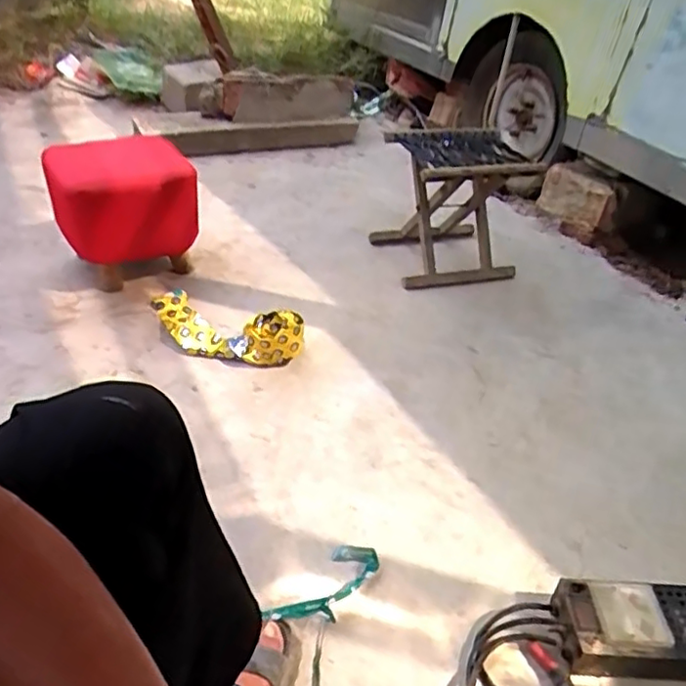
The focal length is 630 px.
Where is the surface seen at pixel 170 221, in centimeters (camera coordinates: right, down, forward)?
(-37.0, -26.1, 135.3)

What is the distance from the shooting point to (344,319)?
53.12 inches

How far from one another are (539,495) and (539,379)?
29.2 cm

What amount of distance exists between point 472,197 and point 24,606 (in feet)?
4.781

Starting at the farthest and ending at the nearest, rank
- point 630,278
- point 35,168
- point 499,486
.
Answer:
point 35,168, point 630,278, point 499,486

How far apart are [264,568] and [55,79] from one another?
221.1 cm

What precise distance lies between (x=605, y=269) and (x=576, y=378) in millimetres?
479

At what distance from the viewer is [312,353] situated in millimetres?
1290

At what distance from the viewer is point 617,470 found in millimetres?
1095

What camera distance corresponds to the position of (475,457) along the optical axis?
3.699ft

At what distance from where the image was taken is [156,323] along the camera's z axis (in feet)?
4.325

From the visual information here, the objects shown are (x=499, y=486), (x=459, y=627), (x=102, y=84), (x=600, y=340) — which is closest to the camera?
(x=459, y=627)

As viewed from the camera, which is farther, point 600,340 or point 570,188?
point 570,188

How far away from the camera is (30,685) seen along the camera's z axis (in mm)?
317

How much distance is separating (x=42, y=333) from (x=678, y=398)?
1.266 m

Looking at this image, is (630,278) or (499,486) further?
(630,278)

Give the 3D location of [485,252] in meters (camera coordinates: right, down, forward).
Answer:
(0.391, -0.248, 1.739)

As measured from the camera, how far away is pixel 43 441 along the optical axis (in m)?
0.422

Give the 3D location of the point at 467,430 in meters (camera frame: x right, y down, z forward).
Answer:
(0.231, 0.163, 1.174)

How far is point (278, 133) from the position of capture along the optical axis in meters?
2.310

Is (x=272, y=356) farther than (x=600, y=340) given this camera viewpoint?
No

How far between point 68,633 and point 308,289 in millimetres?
1157

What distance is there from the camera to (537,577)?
36.04 inches
